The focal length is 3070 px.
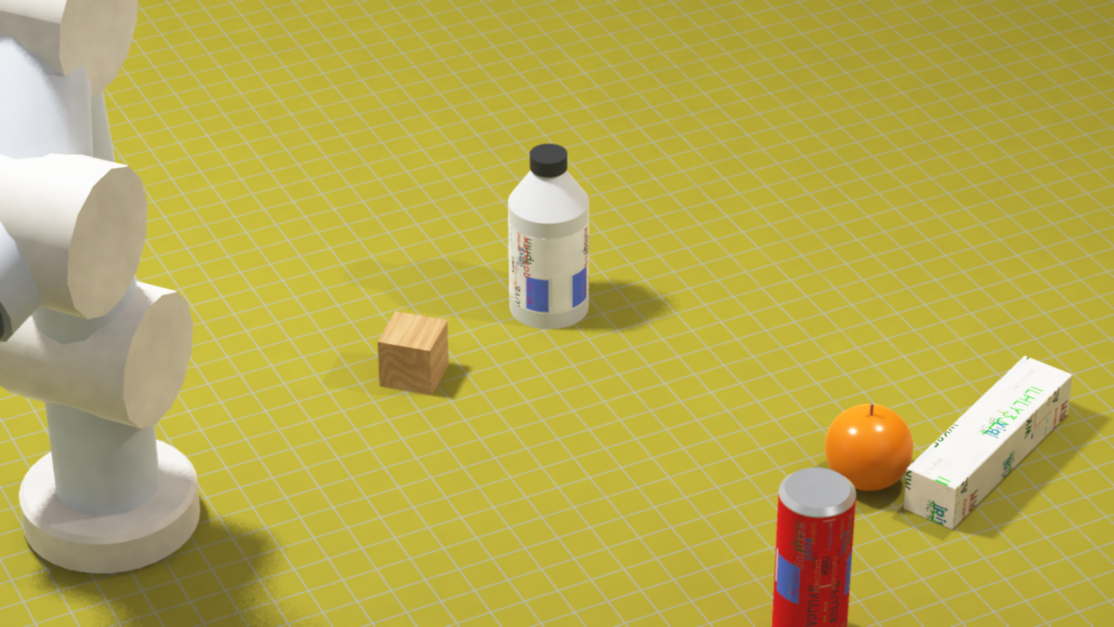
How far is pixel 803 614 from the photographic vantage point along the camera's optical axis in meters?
2.13

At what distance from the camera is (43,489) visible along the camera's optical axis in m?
2.26

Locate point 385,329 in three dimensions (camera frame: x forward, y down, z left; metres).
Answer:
(2.410, 0.013, 0.134)

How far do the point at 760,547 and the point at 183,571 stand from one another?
42.3 cm

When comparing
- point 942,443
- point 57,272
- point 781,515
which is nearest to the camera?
point 57,272

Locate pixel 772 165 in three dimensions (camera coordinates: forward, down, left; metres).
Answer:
(2.686, -0.129, -0.189)

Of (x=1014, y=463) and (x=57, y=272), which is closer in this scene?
(x=57, y=272)

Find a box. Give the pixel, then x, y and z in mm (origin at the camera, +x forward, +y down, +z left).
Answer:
(987, 442), at (2295, 97, -322)

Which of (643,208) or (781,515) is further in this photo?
(643,208)

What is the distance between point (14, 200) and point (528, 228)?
612 mm

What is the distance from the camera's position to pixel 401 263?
2.56 metres

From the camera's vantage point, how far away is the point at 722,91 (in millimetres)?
2791

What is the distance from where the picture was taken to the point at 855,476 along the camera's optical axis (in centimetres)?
228.2

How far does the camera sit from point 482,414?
2.39 meters

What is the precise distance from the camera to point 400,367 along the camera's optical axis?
2.40m

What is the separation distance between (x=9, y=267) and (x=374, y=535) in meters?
0.46

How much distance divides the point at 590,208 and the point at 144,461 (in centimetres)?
55.7

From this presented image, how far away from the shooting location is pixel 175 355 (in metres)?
2.20
